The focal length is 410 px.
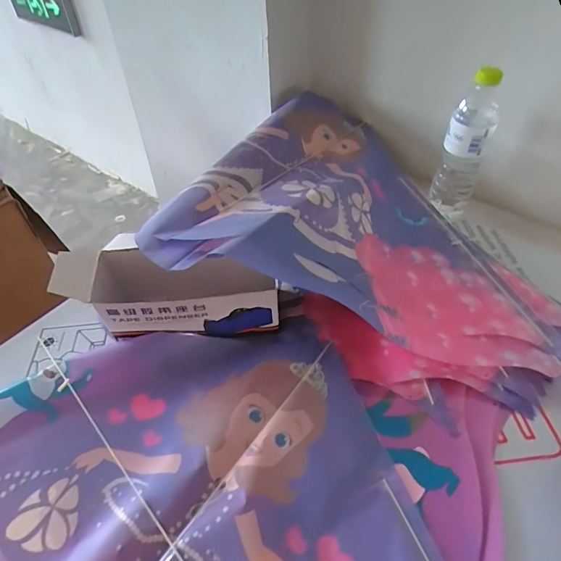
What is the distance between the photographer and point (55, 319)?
0.579 metres

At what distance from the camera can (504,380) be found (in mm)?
482

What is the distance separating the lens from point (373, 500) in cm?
40.5

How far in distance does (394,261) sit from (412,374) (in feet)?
0.515

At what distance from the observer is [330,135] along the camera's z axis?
72.4 cm

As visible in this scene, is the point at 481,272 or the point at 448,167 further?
the point at 448,167

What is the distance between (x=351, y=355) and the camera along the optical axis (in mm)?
516

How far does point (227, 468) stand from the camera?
42.6 centimetres

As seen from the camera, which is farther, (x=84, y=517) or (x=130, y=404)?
(x=130, y=404)

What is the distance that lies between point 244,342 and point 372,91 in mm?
651

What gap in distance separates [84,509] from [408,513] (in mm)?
322

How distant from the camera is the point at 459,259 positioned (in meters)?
0.592

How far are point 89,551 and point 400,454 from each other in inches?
12.55

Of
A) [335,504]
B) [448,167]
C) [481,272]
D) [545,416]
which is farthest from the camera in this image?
[448,167]

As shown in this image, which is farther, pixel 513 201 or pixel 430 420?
pixel 513 201

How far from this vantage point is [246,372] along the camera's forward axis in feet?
1.646

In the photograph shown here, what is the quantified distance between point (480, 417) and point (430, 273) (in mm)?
197

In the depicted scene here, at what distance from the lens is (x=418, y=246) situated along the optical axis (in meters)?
0.603

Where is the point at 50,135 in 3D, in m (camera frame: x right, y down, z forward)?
(-1.106, -0.699, 1.971)

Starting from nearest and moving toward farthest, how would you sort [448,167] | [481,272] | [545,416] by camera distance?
1. [545,416]
2. [481,272]
3. [448,167]

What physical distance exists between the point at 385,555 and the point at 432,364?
0.205 meters

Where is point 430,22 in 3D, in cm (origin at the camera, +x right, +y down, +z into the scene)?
(29.1, -50.1, 79.8)

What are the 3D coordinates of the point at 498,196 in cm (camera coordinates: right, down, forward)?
(35.9, -13.9, 67.6)
